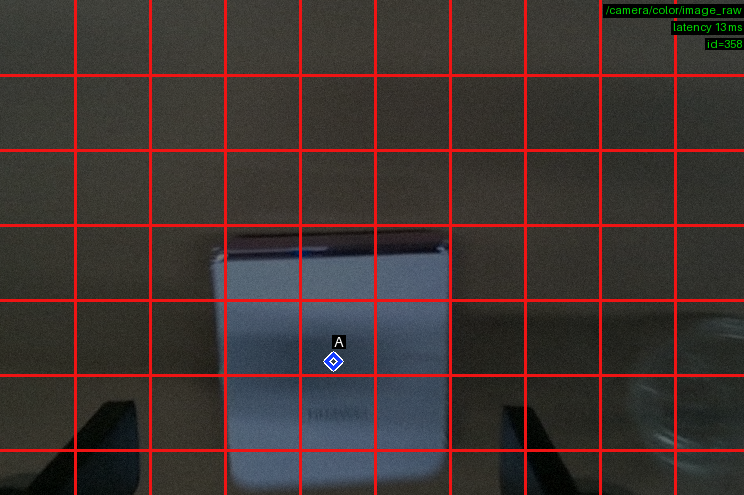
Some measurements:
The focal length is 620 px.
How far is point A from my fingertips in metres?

approx. 0.046 m

